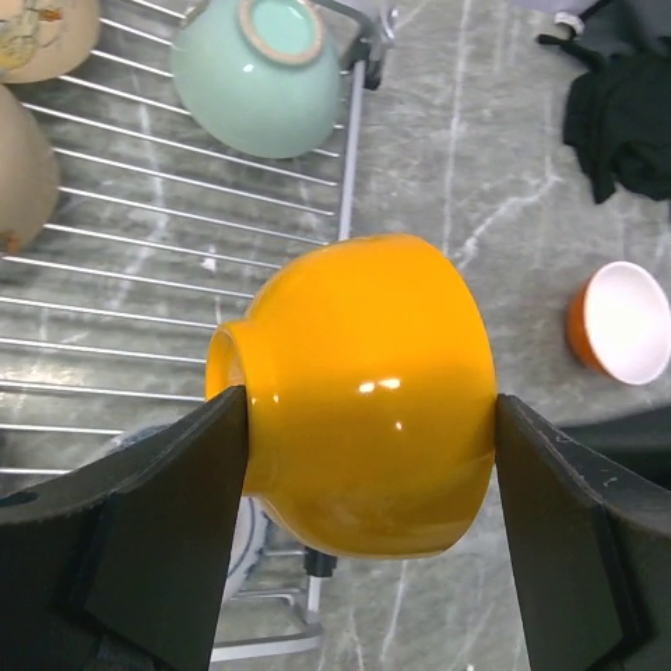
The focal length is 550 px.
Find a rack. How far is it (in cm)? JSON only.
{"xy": [81, 334], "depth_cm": 35.6}
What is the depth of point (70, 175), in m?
0.367
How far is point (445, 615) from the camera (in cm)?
44.4
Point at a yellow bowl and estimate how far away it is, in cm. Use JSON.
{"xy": [361, 357], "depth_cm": 13.9}
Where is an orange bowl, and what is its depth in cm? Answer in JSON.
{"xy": [621, 334], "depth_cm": 55.2}
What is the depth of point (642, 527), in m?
0.059
